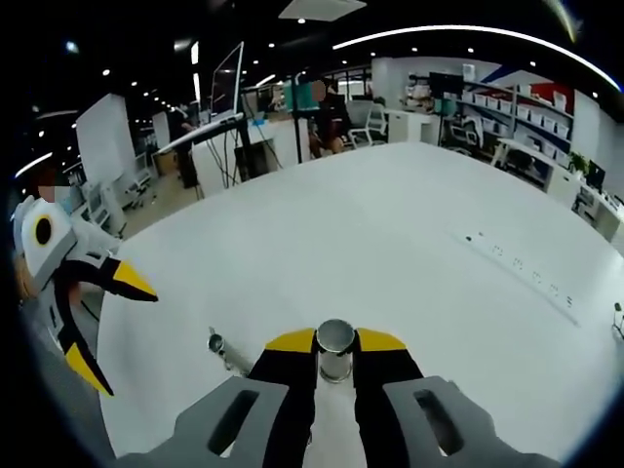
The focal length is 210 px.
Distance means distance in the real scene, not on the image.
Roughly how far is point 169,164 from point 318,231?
189.99 inches

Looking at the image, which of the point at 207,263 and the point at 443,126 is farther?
the point at 443,126

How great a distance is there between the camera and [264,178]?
1.655ft

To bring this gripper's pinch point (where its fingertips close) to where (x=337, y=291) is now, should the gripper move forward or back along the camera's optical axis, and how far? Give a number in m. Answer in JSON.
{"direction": "forward", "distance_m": 0.091}

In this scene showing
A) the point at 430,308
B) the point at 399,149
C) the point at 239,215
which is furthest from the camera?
the point at 399,149

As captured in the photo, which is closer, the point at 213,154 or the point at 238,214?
the point at 238,214

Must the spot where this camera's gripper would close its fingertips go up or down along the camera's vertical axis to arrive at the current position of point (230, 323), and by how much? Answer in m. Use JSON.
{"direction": "down", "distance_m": 0.026}

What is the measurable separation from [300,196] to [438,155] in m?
0.56

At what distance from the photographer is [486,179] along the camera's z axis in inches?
18.18

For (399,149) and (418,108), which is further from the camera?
(418,108)

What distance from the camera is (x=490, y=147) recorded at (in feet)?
10.16

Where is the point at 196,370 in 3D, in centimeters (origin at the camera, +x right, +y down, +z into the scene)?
(-12.3, 12.6, 14.1)

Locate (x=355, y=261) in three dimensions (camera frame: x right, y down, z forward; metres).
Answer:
(0.038, 0.028, 0.249)

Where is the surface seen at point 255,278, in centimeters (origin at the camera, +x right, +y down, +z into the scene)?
(-8.2, 4.8, 23.8)

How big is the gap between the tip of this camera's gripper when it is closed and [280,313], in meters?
0.09

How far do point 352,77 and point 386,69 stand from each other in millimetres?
906

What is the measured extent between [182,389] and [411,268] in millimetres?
284

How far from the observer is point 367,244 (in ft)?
0.90

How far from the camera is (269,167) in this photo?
6.687 feet

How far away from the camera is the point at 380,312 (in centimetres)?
18.9

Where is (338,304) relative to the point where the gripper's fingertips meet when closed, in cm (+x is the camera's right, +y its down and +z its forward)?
(1.1, 0.5, 7.7)

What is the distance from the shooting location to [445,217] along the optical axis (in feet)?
1.02

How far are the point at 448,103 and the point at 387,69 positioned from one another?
1984mm

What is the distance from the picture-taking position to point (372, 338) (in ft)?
0.32

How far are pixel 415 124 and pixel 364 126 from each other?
1322 mm

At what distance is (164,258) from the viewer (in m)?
0.28

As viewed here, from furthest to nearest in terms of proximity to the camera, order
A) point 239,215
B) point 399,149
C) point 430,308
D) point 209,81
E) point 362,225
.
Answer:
point 209,81, point 399,149, point 239,215, point 362,225, point 430,308
